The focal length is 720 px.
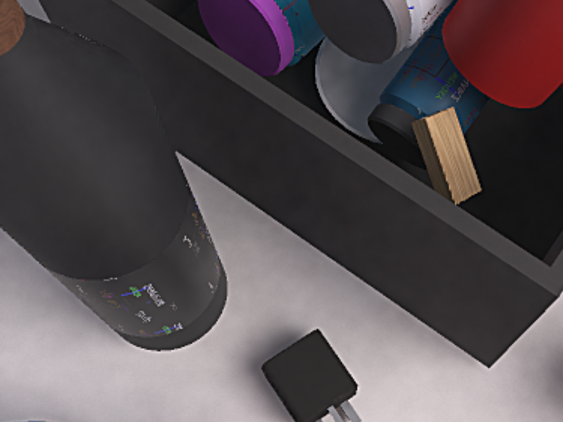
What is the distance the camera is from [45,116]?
28.2 cm

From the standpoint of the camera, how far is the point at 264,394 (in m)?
0.500

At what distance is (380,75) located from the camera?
592 millimetres

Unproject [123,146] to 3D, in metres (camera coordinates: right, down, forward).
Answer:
(-0.063, -0.026, 0.307)

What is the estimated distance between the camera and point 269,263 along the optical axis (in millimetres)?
539

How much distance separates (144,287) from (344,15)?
203 millimetres

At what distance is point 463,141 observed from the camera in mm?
468

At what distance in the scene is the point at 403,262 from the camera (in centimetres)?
44.4

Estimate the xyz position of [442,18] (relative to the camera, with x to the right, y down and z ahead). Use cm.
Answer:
(11.2, -13.4, 50.3)

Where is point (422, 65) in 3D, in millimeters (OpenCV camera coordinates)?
(96, -98, 489)

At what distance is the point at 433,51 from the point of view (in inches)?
19.27

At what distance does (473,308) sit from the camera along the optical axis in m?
0.426

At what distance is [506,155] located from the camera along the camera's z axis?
56.0cm

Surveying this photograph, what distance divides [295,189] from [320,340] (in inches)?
3.95
